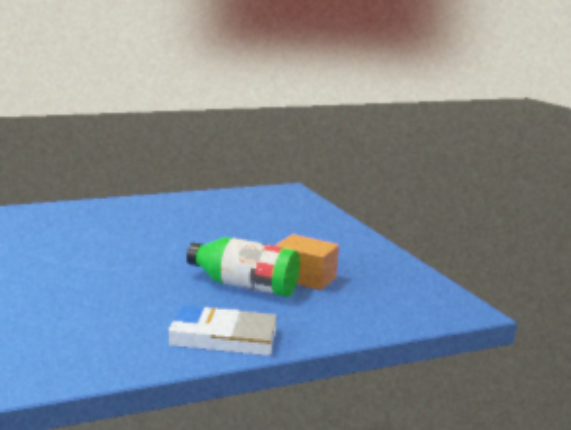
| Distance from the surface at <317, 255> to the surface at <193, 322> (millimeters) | 200 |
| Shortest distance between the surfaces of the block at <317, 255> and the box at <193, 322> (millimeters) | 122 |
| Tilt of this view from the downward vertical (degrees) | 71 |
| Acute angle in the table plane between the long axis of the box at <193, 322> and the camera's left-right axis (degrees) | 5 |
